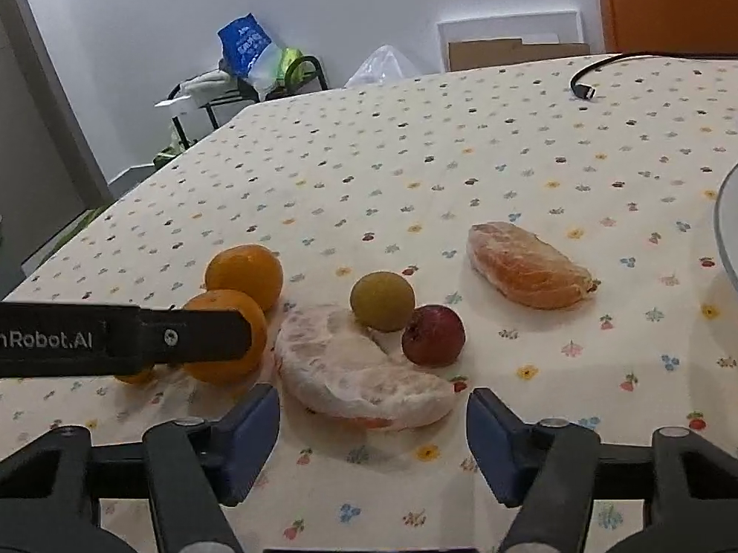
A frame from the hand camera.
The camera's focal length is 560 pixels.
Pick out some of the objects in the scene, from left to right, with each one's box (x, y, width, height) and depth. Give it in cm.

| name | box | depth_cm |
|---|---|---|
| small orange fruit | [184, 289, 84, 97] | 21.4 |
| small orange fruit | [204, 245, 79, 67] | 24.8 |
| blue plastic bag | [218, 13, 62, 81] | 174.8 |
| peeled citrus segment | [275, 305, 181, 125] | 20.0 |
| clear plastic bag | [346, 45, 74, 43] | 157.3 |
| cardboard box | [446, 38, 144, 33] | 154.9 |
| peeled citrus segment | [467, 222, 131, 87] | 21.0 |

